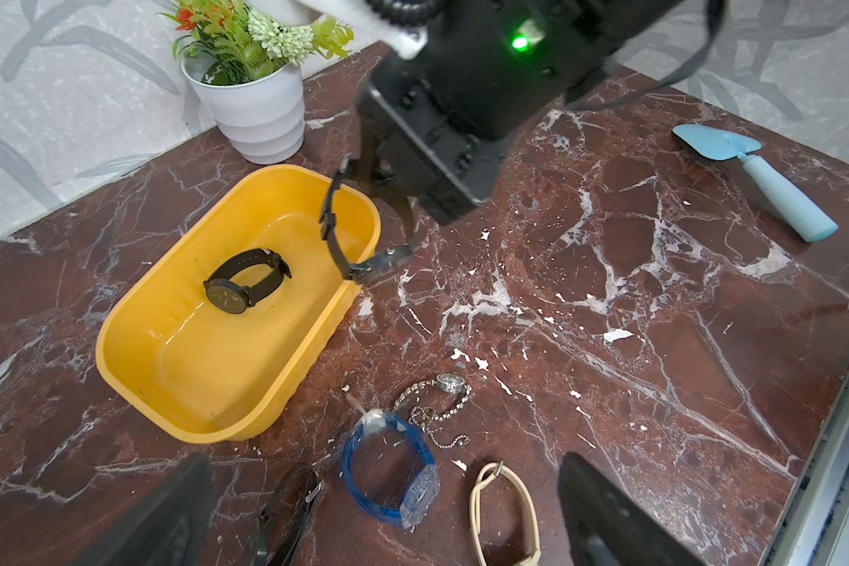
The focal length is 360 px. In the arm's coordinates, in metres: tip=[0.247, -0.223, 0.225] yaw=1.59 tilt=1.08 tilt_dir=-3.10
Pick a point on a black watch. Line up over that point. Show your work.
Black watch: pixel (227, 297)
Spot straight below the gripper: (398, 511)
Gap right in the picture ~ -0.160 m
Gap up in the picture ~ 0.161 m
Picture right, in the arm's axes = (cos(yaw), sin(yaw)) = (cos(1.59), sin(1.59)) = (-0.019, 1.000)
Picture up, in the arm's axes = (-sin(yaw), cos(yaw)) = (-1.000, -0.019)
Move = gap right * picture right + gap up * picture up = -0.160 * (-0.019, 1.000) + 0.161 * (-1.000, -0.019) = (-0.158, -0.163) m
Goal = tip + move = (0.247, -0.223) + (-0.158, -0.163) = (0.089, -0.386) m
Distance to move = sqrt((-0.158)**2 + (-0.163)**2) = 0.227 m
Lined up to begin with (within 0.02 m)? 0.227 >= 0.02, so no
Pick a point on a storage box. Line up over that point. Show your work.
Storage box: pixel (211, 379)
Spot straight below the gripper: (398, 511)
Gap right in the picture ~ -0.170 m
Gap up in the picture ~ 0.097 m
Picture right, in the arm's axes = (cos(yaw), sin(yaw)) = (cos(1.59), sin(1.59)) = (-0.019, 1.000)
Picture up, in the arm's axes = (-sin(yaw), cos(yaw)) = (-1.000, -0.019)
Move = gap right * picture right + gap up * picture up = -0.170 * (-0.019, 1.000) + 0.097 * (-1.000, -0.019) = (-0.094, -0.172) m
Goal = tip + move = (0.247, -0.223) + (-0.094, -0.172) = (0.153, -0.395) m
Distance to move = sqrt((-0.094)**2 + (-0.172)**2) = 0.196 m
Lined up to begin with (within 0.02 m)? 0.196 >= 0.02, so no
